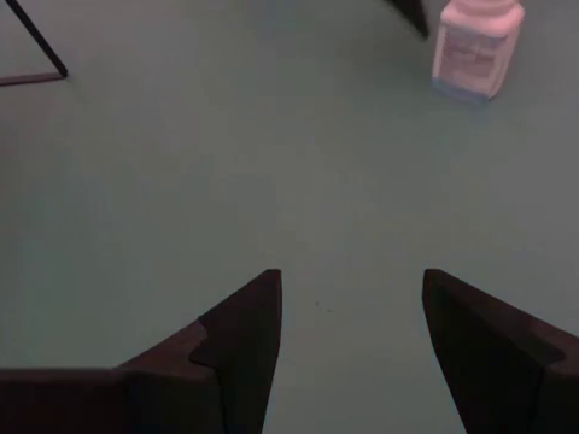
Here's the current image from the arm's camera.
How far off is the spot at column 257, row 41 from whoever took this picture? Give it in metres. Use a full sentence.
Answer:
In this image, the depth of the spot at column 257, row 41 is roughly 0.384 metres.
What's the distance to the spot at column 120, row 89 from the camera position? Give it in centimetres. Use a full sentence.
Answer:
From where the picture was taken, the spot at column 120, row 89 is about 37.2 centimetres away.
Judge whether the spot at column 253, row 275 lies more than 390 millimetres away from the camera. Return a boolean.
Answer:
false
